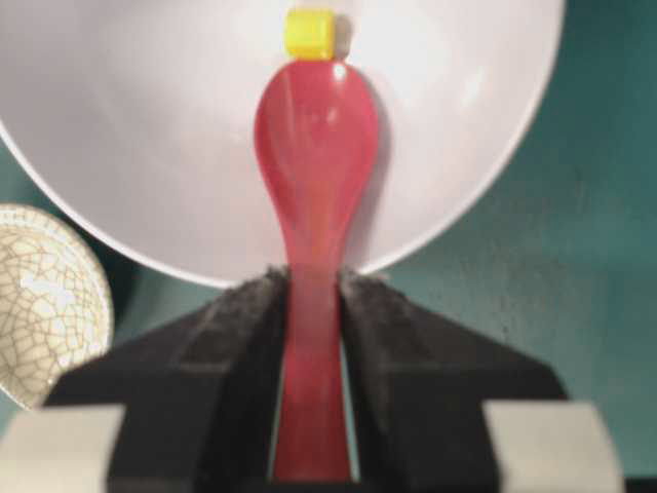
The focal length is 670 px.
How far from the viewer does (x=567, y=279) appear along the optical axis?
26.1cm

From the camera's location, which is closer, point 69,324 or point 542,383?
point 542,383

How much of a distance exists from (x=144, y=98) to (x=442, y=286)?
0.132m

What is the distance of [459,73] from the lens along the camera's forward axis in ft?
0.652

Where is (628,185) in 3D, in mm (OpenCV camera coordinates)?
(113, -26, 247)

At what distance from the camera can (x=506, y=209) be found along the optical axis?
9.91 inches

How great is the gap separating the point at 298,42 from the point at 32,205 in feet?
0.419

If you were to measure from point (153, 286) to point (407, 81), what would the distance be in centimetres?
13.1

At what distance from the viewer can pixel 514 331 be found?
270 millimetres

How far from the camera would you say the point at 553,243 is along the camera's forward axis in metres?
0.256

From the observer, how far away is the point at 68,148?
0.196m

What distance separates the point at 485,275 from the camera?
0.860 feet

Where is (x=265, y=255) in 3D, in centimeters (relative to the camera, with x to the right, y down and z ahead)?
(-1.8, 0.0, 20.4)

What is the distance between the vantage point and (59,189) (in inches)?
7.44

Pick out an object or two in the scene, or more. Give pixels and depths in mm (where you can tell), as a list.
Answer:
- spoon [313,186]
- yellow hexagonal prism block [309,33]: 208 mm

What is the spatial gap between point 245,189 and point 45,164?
0.201 ft

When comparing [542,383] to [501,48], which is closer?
[542,383]

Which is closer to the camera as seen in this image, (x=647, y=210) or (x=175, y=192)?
(x=175, y=192)
